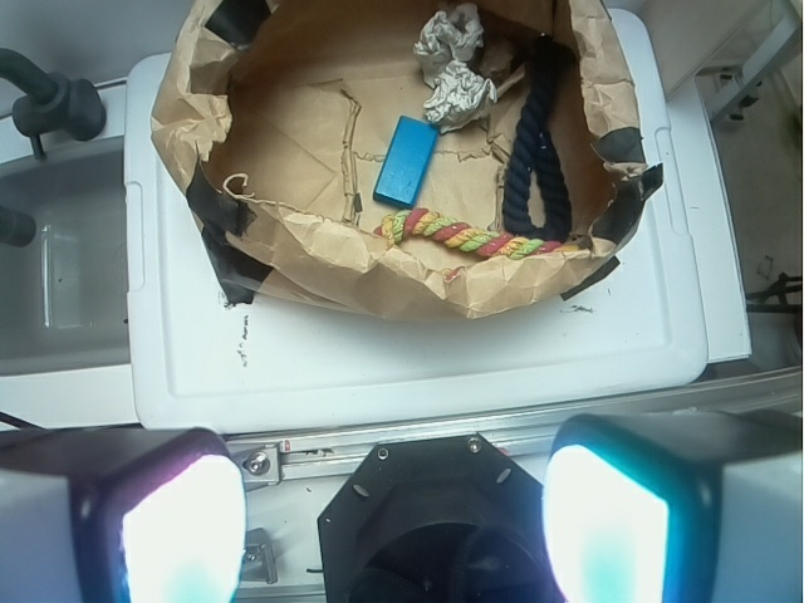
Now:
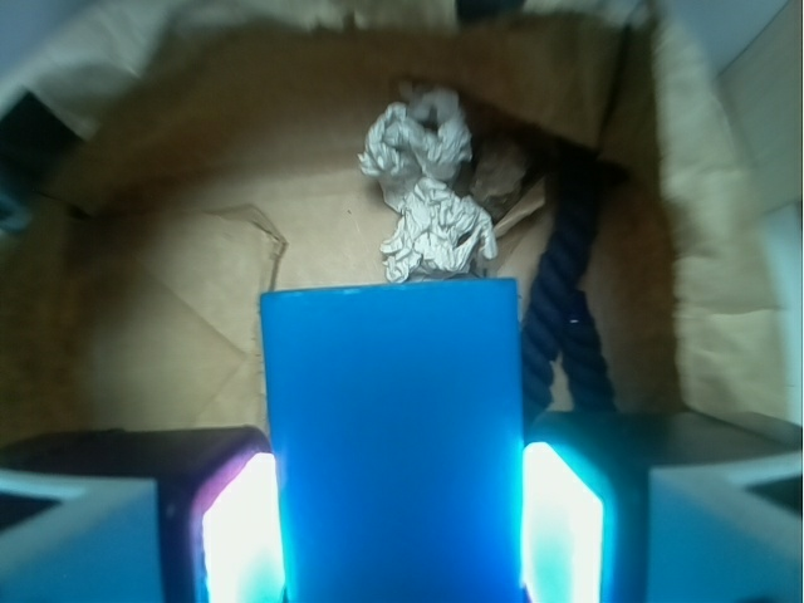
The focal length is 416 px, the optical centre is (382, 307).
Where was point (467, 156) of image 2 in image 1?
[480, 44]
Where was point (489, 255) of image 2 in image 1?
[492, 97]
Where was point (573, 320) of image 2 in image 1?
[542, 147]
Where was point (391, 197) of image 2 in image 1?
[428, 78]
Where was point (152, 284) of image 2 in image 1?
[272, 131]
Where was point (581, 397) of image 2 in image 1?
[547, 195]
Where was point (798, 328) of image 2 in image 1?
[697, 169]
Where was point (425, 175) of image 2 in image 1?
[453, 58]
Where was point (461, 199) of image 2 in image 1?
[474, 74]
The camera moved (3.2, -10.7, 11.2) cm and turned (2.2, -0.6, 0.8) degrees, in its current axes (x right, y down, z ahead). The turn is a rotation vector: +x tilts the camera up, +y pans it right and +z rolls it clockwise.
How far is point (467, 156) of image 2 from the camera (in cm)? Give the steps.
Same point in image 1: (480, 44)
Lens distortion: too large to triangulate
Depth by eye ≈ 16.2 cm
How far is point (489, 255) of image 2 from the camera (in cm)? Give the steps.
Same point in image 1: (492, 97)
Lens distortion: small
With the camera's turn undone = (492, 97) rotated by (-2.2, 0.6, -0.8) degrees = (492, 115)
Parallax in y = 115 - 255 = -140 px
Pixels from centre = 115 - 307 = -192 px
Depth = (focal length * move down - pixels from centre * move ahead) / parallax = (416 * (-10.7) - (-192) * 11.2) / (-140) = (-4451.2 - (-2150.4)) / (-140) = -2300.8 / (-140) = 16.4 cm
